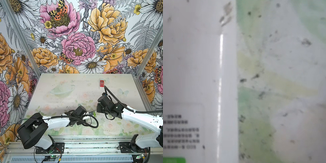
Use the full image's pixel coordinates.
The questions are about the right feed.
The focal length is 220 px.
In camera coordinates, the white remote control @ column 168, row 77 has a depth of 0.083 m.
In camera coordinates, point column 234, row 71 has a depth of 0.090 m.
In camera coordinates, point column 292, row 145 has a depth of 0.103 m.
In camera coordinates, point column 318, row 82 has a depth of 0.103 m.
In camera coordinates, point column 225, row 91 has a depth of 0.088 m.
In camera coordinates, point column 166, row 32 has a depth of 0.083 m.
